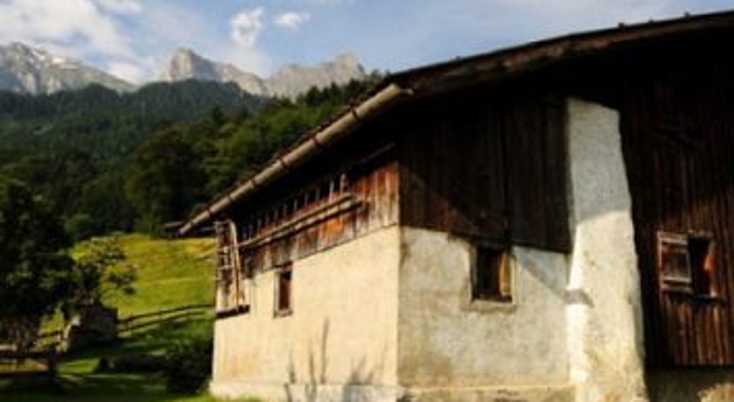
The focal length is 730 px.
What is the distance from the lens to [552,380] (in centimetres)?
1291

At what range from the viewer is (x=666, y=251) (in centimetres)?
1485

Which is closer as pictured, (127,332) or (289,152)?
(289,152)

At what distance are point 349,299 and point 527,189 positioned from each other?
3.88 m

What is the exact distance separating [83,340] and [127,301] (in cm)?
1339

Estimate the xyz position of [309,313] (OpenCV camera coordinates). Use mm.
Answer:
(-1130, 2324, 15170)

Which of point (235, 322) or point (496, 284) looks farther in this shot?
point (235, 322)

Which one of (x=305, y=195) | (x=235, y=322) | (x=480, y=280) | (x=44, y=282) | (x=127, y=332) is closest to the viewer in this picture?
(x=480, y=280)

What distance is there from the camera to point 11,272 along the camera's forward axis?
112 feet

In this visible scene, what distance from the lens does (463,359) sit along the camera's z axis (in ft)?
40.2

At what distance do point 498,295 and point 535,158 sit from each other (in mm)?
2784

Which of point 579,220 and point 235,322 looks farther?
point 235,322

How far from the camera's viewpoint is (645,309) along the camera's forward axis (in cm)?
1414

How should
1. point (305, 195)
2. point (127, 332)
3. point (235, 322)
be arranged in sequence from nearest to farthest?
1. point (305, 195)
2. point (235, 322)
3. point (127, 332)

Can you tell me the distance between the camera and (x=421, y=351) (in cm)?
1188

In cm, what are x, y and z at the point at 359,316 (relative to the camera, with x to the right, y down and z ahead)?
(-10, 204, 1298)

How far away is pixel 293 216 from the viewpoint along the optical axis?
16693 mm

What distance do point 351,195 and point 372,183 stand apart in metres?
0.70

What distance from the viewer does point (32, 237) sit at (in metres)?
35.8

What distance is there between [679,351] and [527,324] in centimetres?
381

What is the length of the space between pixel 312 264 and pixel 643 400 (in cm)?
702

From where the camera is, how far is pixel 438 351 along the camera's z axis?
474 inches

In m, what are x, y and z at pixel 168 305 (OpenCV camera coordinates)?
(-14.17, 7.60, 54.30)
